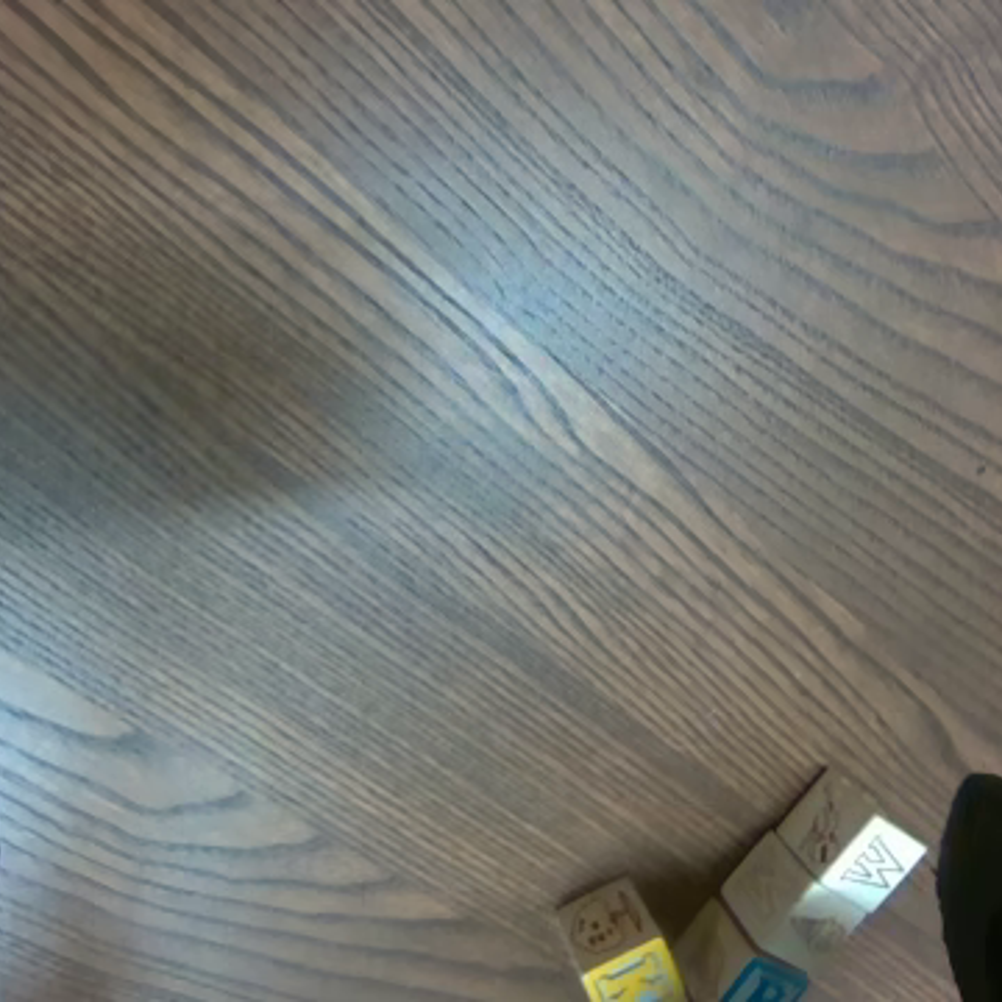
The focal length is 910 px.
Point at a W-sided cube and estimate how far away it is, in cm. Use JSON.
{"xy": [855, 850], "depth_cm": 30.1}
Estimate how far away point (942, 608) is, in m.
0.317
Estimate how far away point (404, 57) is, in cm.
23.0
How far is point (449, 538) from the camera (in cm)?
27.1
